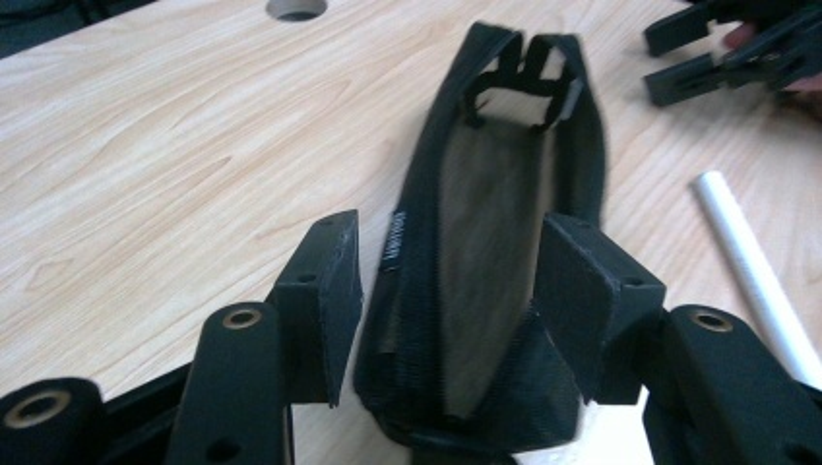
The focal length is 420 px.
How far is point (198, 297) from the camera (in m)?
0.193
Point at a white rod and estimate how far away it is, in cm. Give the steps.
Pixel: (778, 322)
Opposite edges: (745, 290), (774, 274)
Size in pixels = sqrt((774 - 745)^2 + (290 - 274)^2) = 33 px
Physical size: about 1.6 cm
Depth = focal length * physical size / size in pixels = 420 * 1.6 / 33 = 20.4 cm
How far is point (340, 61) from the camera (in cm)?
30.2
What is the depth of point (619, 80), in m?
0.303
